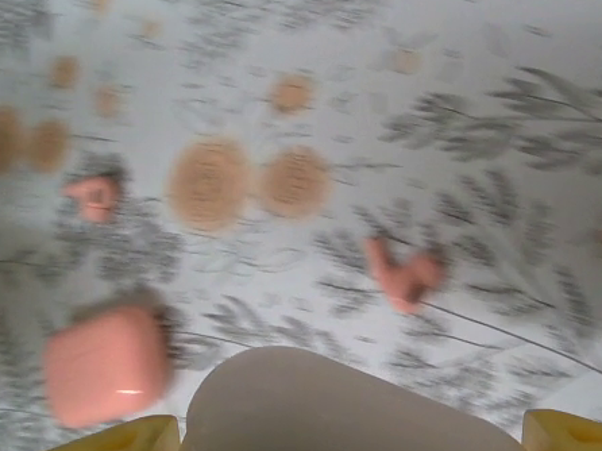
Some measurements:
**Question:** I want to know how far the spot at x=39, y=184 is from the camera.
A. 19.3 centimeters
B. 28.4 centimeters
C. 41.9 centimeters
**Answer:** B

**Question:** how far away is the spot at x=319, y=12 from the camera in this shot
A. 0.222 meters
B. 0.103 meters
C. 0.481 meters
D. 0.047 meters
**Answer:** A

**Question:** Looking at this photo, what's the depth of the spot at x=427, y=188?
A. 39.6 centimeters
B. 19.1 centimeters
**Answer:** B

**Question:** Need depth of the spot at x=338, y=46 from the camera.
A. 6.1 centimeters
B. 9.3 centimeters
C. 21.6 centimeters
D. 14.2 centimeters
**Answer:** C

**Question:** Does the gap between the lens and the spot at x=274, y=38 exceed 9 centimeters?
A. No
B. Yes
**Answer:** B

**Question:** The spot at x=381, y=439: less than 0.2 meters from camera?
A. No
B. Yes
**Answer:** B

